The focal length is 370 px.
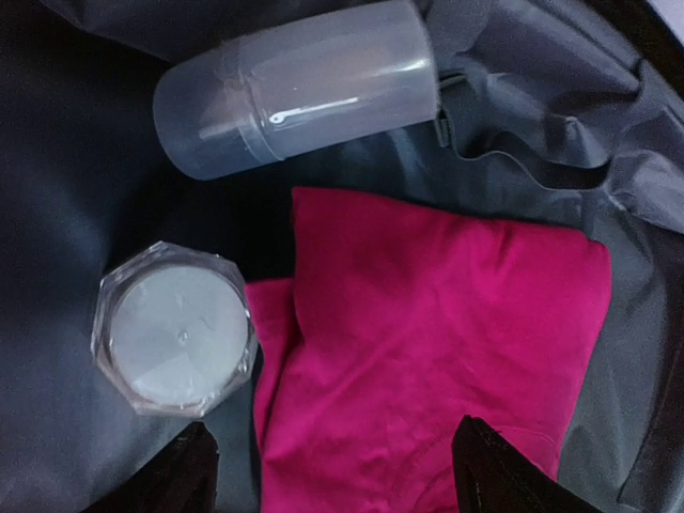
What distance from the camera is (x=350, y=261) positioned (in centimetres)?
13.8

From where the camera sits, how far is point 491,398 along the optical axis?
17.8 cm

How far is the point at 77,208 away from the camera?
11.6cm

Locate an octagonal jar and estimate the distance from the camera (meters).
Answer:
(176, 340), 0.125 meters

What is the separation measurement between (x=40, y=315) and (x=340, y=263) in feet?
0.39

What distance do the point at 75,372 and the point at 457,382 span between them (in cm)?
17.8

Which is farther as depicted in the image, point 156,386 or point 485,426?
point 156,386

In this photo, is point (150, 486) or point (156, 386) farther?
point (156, 386)

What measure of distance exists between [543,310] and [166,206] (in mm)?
198

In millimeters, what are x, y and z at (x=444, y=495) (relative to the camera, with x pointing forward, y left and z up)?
(167, -60, -131)

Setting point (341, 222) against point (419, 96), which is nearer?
point (419, 96)

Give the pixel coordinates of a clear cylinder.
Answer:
[300,102]

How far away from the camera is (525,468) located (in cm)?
6.4

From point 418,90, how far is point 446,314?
104 millimetres

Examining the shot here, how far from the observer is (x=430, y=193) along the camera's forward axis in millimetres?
176

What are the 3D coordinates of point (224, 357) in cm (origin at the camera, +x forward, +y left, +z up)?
(13.5, 4.3, -3.9)

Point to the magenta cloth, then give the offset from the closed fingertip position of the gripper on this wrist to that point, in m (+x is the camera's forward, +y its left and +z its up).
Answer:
(428, 354), offset (0.072, -0.044, 0.005)

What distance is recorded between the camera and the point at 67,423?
113 millimetres

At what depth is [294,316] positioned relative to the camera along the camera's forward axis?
5.12 inches

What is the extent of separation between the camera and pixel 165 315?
0.398 feet
